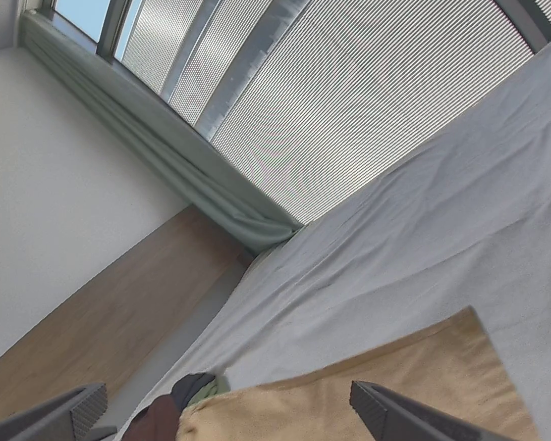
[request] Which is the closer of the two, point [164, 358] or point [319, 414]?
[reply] Point [319, 414].
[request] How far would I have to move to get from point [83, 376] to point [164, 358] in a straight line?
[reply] 32.8cm.
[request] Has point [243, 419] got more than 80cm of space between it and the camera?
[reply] No.
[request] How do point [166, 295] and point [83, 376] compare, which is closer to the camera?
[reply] Point [83, 376].
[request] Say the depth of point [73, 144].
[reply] 117.7cm.
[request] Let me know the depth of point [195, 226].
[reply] 133.9cm.
